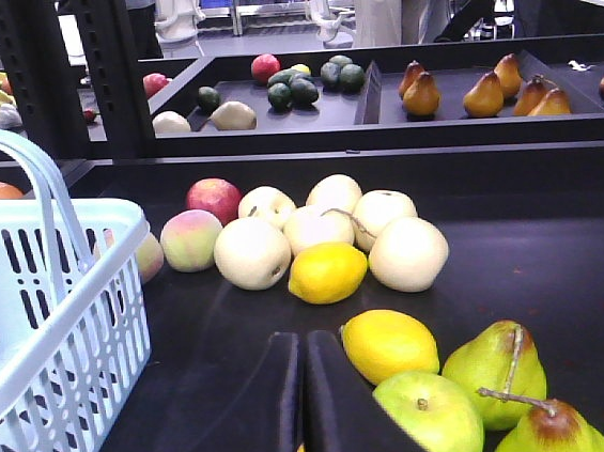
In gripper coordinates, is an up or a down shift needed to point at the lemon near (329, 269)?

down

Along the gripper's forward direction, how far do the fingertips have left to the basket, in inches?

6.9

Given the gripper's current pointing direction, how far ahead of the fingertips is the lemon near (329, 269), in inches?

15.7

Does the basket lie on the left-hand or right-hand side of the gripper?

left

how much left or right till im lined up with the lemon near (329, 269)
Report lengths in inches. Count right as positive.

1.5

